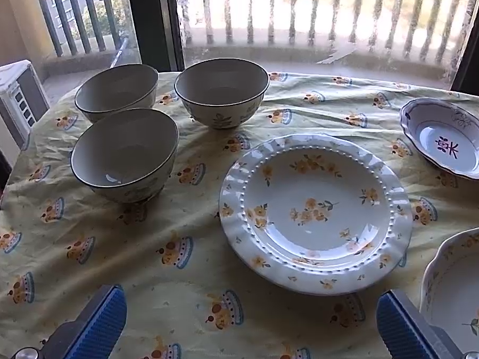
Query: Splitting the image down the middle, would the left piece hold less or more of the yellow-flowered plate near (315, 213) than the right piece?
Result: less
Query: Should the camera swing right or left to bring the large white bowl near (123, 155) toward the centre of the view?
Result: left
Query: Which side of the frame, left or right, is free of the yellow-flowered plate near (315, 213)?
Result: left
